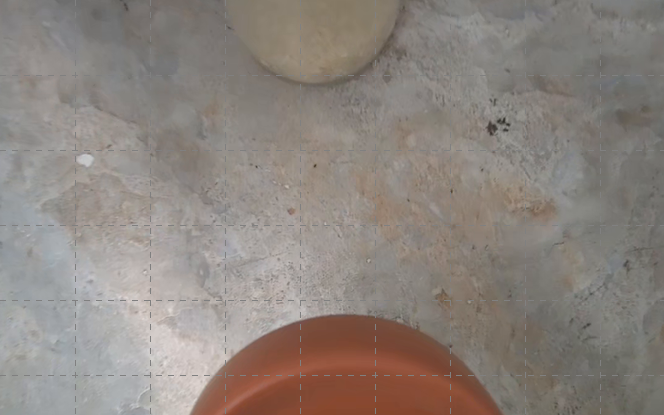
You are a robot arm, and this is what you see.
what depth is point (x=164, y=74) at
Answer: 24.7 cm
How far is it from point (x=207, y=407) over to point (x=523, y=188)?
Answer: 18.9 cm
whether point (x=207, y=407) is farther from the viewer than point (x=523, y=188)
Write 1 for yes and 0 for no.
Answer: 0
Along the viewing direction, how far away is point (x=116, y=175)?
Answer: 23.5 cm
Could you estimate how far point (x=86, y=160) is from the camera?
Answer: 23.9 cm
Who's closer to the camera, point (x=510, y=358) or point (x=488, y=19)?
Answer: point (x=510, y=358)
